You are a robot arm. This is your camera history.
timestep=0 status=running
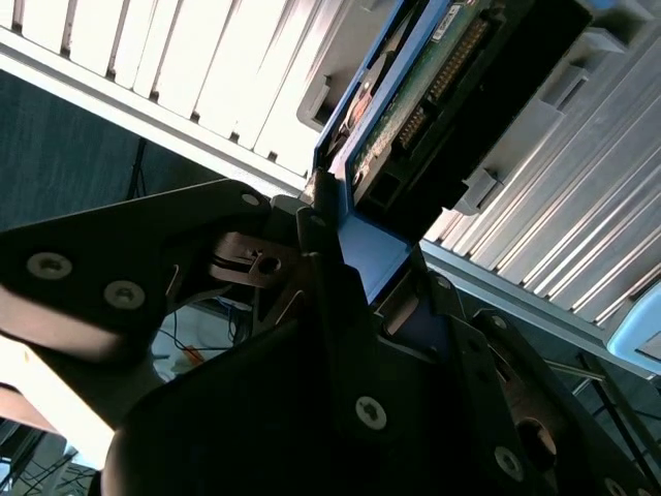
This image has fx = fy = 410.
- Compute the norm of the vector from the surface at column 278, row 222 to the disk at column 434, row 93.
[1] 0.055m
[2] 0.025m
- 1
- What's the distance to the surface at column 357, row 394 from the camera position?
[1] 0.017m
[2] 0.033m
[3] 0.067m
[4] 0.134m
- 3
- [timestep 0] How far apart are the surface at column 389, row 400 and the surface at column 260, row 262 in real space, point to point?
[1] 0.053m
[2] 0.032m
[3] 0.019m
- 1
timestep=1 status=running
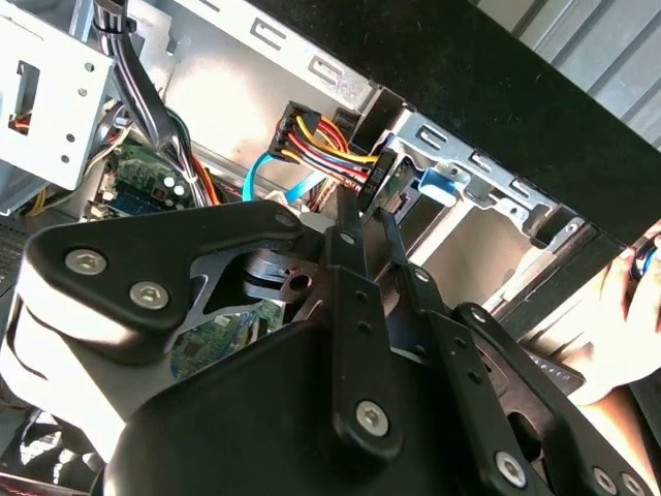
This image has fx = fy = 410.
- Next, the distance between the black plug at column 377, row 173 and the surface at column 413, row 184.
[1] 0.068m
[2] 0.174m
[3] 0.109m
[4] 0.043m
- 4
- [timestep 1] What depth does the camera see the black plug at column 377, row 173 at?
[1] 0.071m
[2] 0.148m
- 2
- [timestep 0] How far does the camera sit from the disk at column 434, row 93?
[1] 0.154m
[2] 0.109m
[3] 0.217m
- 2
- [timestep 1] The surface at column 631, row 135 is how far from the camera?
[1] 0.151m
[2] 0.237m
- 1
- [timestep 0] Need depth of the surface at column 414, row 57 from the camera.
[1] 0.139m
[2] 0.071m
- 1
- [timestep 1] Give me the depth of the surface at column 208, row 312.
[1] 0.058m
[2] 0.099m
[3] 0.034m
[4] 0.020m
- 2
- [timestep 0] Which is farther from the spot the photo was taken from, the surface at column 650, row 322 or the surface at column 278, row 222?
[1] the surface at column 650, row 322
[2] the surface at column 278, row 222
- 1
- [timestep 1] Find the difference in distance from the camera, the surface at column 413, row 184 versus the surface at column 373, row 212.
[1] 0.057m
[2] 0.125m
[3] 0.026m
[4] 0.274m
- 3
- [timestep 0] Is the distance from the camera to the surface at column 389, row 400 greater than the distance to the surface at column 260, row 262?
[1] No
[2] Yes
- 1
